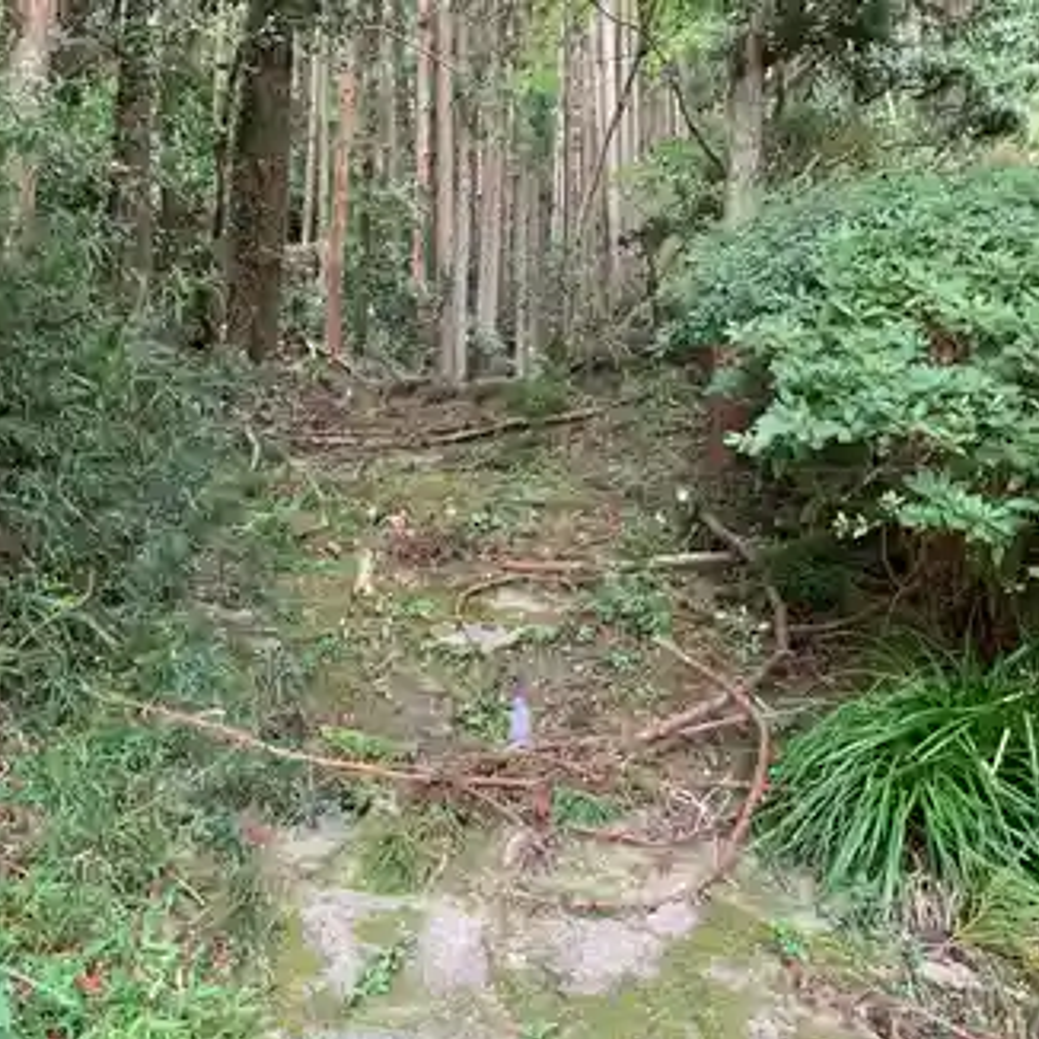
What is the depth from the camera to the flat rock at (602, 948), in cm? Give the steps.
Opposite edges: (509, 944), (691, 930)
Real size across the view ≈ 35.8 cm
Size in pixels = √((691 - 509)² + (944 - 930)²) = 183 px
Focal length ≈ 1120 px
Depth = focal length × real size / size in pixels = 1120 × 35.8 / 183 = 219.1 cm
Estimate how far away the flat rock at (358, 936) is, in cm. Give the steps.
Opposite edges: (299, 910), (417, 910)
Real size across the view ≈ 23.3 cm
Size in pixels = 417 - 299 = 118 px
Depth = focal length × real size / size in pixels = 1120 × 23.3 / 118 = 221.2 cm
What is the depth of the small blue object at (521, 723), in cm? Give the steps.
Opposite edges: (519, 690), (519, 749)
Real size across the view ≈ 15.6 cm
Size in pixels = 749 - 690 = 59 px
Depth = focal length × real size / size in pixels = 1120 × 15.6 / 59 = 296.1 cm
